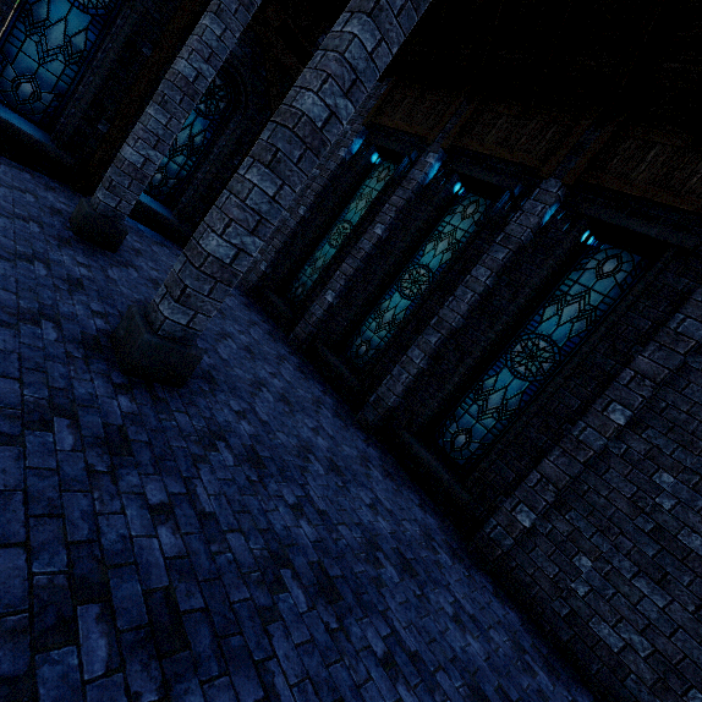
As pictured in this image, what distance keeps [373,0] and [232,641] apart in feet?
17.0

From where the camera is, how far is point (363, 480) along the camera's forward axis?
18.9ft

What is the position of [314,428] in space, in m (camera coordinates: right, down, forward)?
(-0.58, 1.22, 6.18)

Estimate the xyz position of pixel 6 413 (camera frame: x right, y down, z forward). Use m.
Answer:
(-2.41, 0.44, 2.67)

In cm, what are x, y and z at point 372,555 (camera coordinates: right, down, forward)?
(22, 218, 423)

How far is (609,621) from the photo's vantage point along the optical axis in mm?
5043

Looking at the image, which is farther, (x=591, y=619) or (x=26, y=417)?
(x=591, y=619)

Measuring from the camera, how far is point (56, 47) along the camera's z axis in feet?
25.9

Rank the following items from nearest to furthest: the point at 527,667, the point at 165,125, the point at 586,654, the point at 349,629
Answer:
the point at 349,629
the point at 527,667
the point at 586,654
the point at 165,125

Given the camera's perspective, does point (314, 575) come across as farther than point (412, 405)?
No

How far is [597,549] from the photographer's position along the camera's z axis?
17.4ft

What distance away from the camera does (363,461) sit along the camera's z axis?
6368 millimetres

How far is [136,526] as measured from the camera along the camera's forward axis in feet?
8.59

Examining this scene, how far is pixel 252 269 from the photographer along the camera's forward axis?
462 inches

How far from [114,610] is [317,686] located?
1367 mm

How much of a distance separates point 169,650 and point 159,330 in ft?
9.33

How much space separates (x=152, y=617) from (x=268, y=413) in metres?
3.36

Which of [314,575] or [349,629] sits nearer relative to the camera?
[349,629]

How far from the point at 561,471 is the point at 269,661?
15.8 ft

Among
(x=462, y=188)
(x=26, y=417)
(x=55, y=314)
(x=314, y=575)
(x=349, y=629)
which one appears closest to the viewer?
(x=26, y=417)

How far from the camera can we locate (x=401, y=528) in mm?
5224

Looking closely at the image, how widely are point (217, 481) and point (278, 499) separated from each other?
70 centimetres

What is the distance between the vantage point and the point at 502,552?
5851 millimetres
